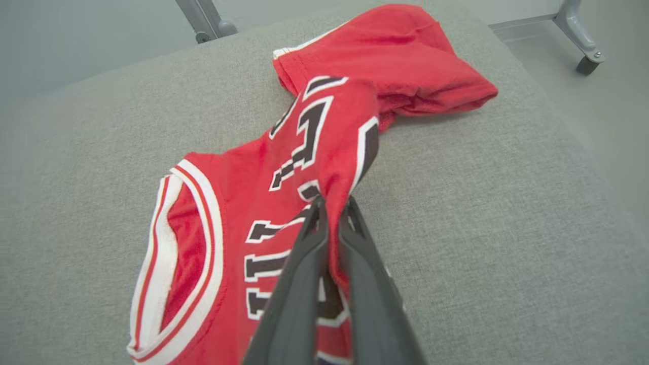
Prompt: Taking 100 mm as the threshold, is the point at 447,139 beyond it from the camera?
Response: Yes

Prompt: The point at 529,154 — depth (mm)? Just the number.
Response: 211

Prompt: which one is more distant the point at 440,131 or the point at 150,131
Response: point at 150,131

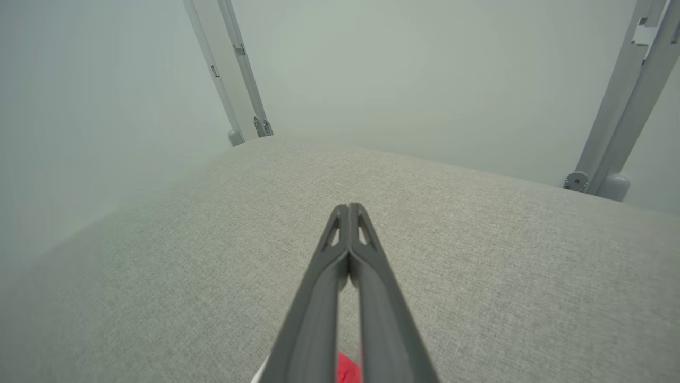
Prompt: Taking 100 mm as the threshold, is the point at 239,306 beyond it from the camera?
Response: Yes

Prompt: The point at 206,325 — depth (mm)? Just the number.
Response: 206

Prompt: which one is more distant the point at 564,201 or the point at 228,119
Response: point at 228,119

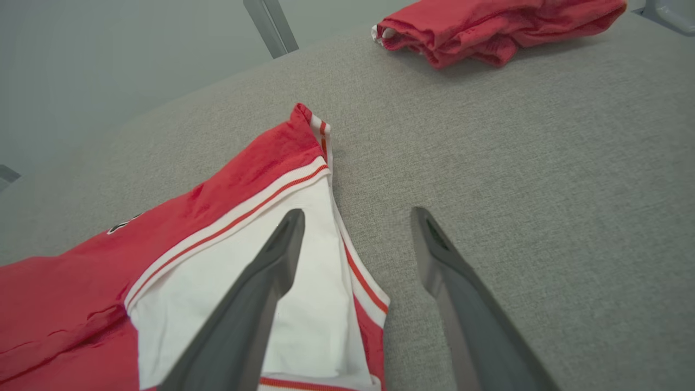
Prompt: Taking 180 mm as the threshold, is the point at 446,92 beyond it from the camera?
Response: Yes

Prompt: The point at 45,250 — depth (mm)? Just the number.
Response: 271

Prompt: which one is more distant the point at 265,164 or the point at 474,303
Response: point at 265,164

